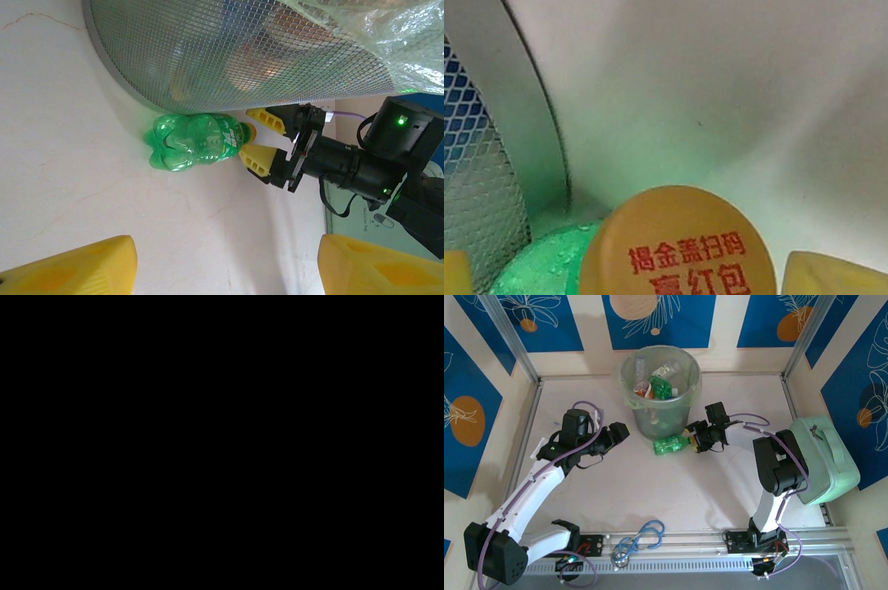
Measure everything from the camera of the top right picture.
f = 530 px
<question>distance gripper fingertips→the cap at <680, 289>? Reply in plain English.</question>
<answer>The cap at <680, 289> is 0.022 metres away.</answer>
